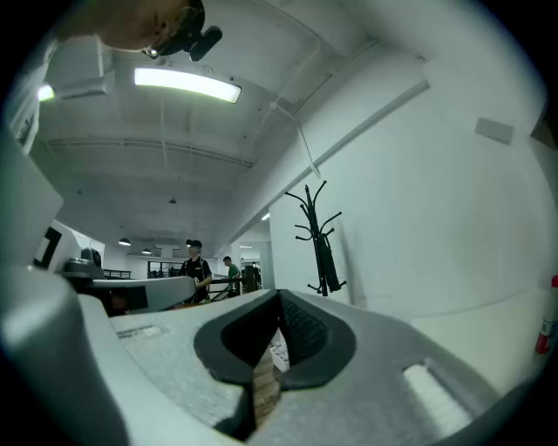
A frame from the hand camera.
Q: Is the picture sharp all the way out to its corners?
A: No, the corners are dark and the edges look distorted by the wide-angle lens.
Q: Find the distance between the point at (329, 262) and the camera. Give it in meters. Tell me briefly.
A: Depth: 0.74m.
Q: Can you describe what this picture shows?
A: It is a wide-angle view of a white-walled indoor space, with black gripper fingers in front, a black stand with branching hooks by the wall, and people in the background.
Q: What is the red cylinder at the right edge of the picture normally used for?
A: Putting out fires
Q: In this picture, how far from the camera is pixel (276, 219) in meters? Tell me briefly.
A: It's roughly 2.01m from the lens.
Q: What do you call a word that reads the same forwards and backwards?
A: A palindrome
